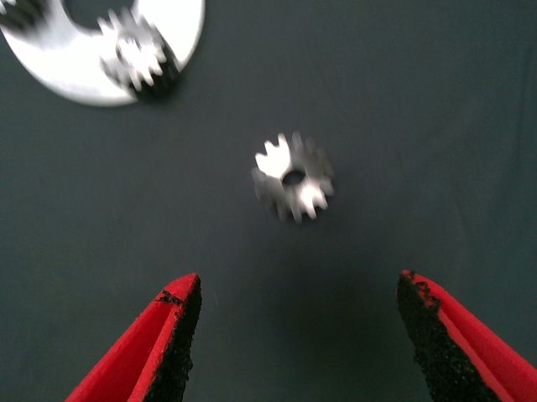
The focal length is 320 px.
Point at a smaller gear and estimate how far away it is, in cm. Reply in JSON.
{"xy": [299, 161], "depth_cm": 21.5}
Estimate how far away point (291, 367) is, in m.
0.236
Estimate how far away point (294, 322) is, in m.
0.234
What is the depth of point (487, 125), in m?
0.223
